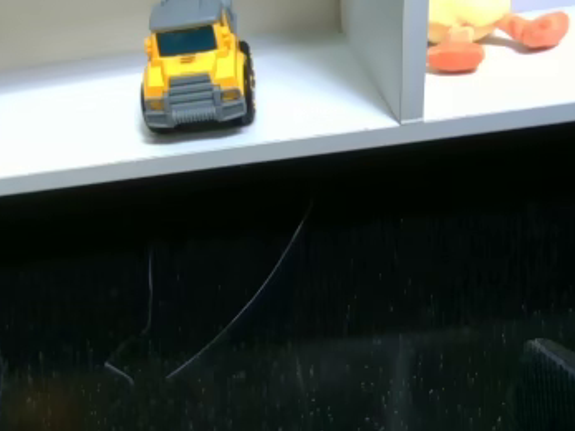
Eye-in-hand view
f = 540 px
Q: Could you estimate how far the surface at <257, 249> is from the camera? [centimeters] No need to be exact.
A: 37 centimeters.
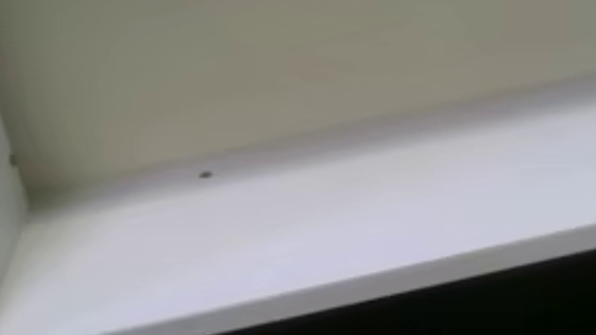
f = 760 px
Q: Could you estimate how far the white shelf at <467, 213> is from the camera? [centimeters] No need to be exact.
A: 35 centimeters.
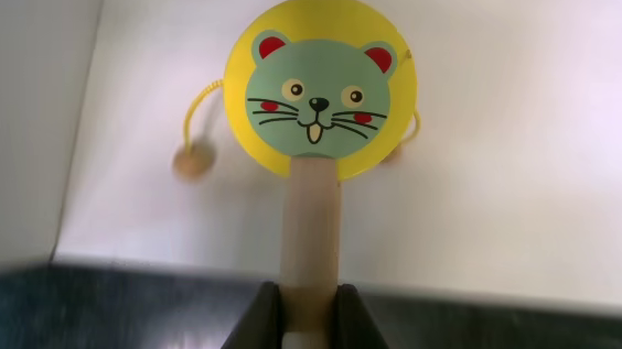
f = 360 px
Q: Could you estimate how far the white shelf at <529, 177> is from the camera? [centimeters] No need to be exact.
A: 15 centimeters.
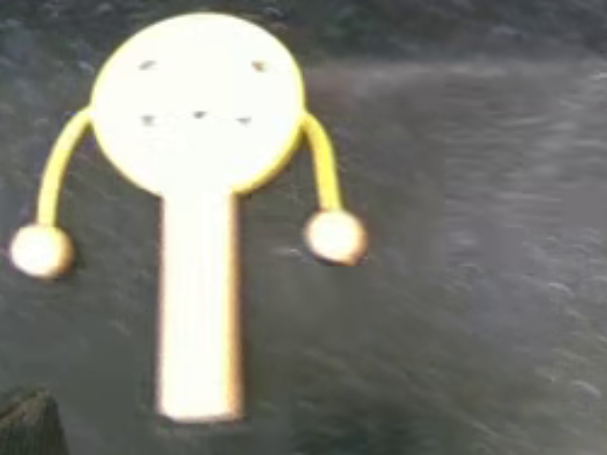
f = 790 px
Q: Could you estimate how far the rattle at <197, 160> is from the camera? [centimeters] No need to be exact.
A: 20 centimeters.
